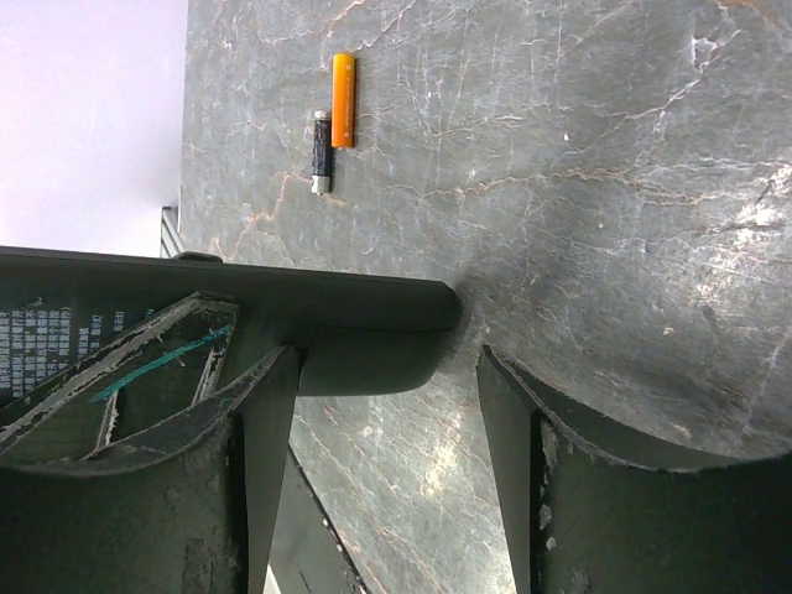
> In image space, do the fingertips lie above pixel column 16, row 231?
Nope.
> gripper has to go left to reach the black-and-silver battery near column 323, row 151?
Yep.
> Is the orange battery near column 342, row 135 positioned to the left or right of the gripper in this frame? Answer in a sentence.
That's left.
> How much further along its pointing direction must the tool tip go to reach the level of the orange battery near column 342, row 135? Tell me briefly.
Looks like 5.1 inches.
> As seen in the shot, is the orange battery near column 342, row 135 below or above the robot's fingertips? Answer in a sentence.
The orange battery near column 342, row 135 appears above the robot's fingertips in the shot.
